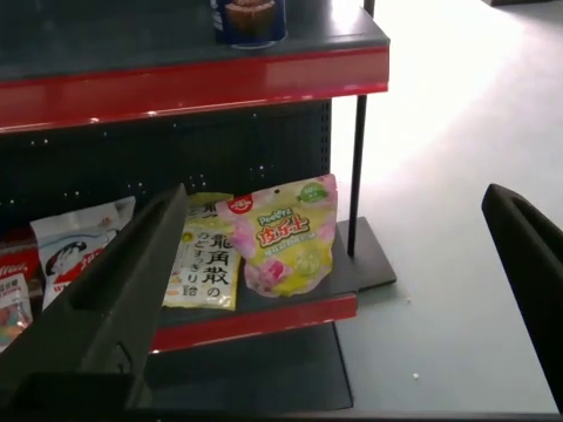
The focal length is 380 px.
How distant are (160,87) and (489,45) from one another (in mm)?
3000

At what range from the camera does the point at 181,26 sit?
1.299ft

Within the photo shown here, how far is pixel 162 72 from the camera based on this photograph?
12.96 inches

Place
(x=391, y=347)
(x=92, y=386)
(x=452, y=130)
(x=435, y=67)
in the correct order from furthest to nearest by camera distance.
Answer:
(x=435, y=67), (x=452, y=130), (x=391, y=347), (x=92, y=386)

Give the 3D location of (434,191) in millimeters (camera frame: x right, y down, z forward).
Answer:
(690, -87, 1705)

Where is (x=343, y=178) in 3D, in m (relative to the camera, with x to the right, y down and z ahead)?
(0.286, -0.148, 1.768)

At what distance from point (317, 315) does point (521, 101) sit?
2.162m

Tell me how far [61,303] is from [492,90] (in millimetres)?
2637

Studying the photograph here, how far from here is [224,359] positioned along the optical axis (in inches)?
41.69

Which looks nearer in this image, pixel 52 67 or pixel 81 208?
pixel 52 67

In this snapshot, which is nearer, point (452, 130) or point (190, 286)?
point (190, 286)

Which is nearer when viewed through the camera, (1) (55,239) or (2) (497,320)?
(1) (55,239)

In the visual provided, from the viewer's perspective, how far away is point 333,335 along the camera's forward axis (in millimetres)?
1078

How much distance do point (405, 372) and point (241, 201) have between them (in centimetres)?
91.0

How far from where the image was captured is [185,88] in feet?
1.104

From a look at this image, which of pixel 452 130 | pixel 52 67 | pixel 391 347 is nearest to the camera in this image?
pixel 52 67

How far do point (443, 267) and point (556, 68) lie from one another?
1925 mm

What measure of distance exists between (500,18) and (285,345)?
319.3cm

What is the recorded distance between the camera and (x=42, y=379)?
0.066m

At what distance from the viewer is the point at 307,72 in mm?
345

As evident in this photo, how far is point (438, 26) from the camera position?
113.50 inches

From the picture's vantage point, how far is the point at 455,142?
6.364ft

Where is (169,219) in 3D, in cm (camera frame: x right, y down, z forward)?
(-3.2, 0.2, 11.3)
